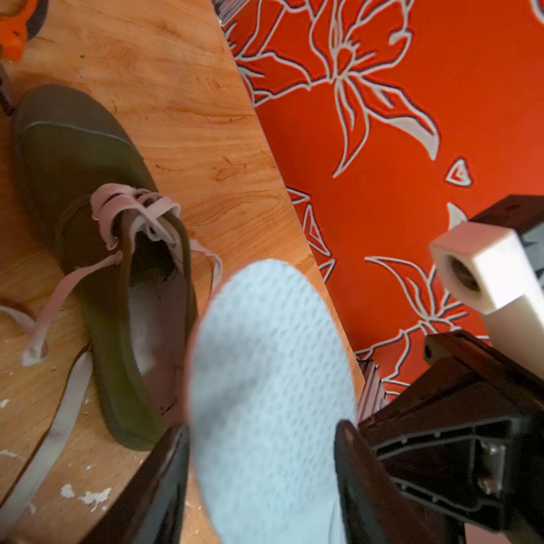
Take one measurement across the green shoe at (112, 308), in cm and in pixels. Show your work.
True size ≈ 23.8 cm
Edge pixels: (102, 106), (120, 443)
Apparent size = √((120 - 102)² + (443 - 106)²) = 337 px
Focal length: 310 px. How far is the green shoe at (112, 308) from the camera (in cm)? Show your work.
Distance from the camera = focal length × true size / apparent size = 310 × 23.8 / 337 = 21.9 cm
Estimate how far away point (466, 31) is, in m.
0.43
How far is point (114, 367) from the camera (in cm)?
18.5
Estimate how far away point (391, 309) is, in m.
0.61
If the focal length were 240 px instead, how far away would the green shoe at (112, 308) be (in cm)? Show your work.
Distance from the camera = focal length × true size / apparent size = 240 × 23.8 / 337 = 16.9 cm
